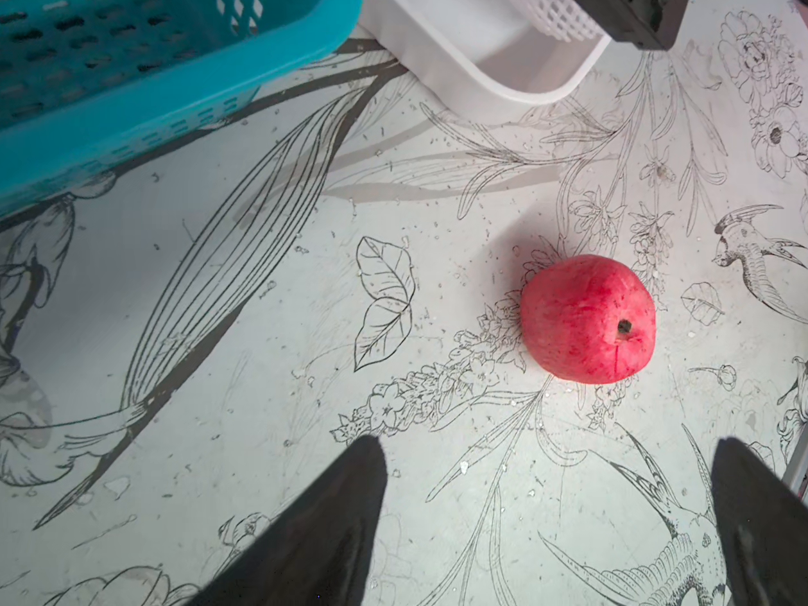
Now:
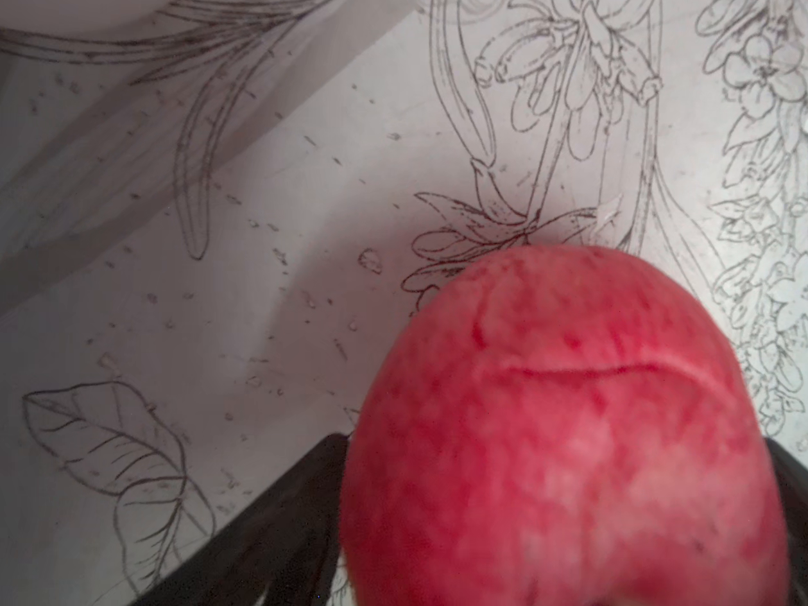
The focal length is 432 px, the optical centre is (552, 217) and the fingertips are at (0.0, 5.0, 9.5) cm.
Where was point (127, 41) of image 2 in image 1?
[471, 140]
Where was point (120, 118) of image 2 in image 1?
[457, 160]
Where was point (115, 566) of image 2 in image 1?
[353, 336]
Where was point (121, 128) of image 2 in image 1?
[456, 163]
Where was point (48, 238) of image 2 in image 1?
[410, 184]
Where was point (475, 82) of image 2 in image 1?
[568, 210]
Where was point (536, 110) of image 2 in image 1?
[582, 228]
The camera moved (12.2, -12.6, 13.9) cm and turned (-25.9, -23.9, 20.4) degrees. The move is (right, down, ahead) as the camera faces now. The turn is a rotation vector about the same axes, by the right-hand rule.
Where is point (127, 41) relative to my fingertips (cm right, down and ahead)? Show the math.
Same point in image 1: (471, 140)
Lens distortion: small
Without the rotation = (471, 140) rotated by (25.9, 23.9, -20.4) degrees = (588, -86)
Shift in x = 588 - 127 = 461 px
Pixels from centre = 588 - 552 = 36 px
Depth = (focal length * move right - pixels from centre * move ahead) / shift = (432 * 12.2 - 36 * 13.9) / 461 = (5270.4 - 500.4) / 461 = 4770 / 461 = 10.3 cm
Right of the camera ~ -10.2 cm
Down from the camera ~ -3.9 cm
Offset = (right, down, depth) - fingertips = (-10.2, -3.9, 10.3) - (0.0, 5.0, 9.5) = (-10.2, -8.9, 0.8) cm
If I closed now, would that point be between the fingertips? no
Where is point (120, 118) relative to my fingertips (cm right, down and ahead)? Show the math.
Same point in image 1: (457, 160)
Lens distortion: small
Without the rotation = (457, 160) rotated by (25.9, 23.9, -20.4) degrees = (583, -52)
Shift in x = 583 - 120 = 463 px
Pixels from centre = 583 - 552 = 31 px
Depth = (focal length * move right - pixels from centre * move ahead) / shift = (432 * 12.2 - 31 * 13.9) / 463 = (5270.4 - 430.9) / 463 = 4839.5 / 463 = 10.5 cm
Right of the camera = (x - centre x) * depth / focal length = (120 - 552) * 10.5 / 432 = -10.5 cm
Down from the camera = (y - centre y) * depth / focal length = (118 - 217) * 10.5 / 432 = -2.4 cm
Offset = (right, down, depth) - fingertips = (-10.5, -2.4, 10.5) - (0.0, 5.0, 9.5) = (-10.5, -7.4, 1.0) cm
If I closed now, would that point be between the fingertips? no
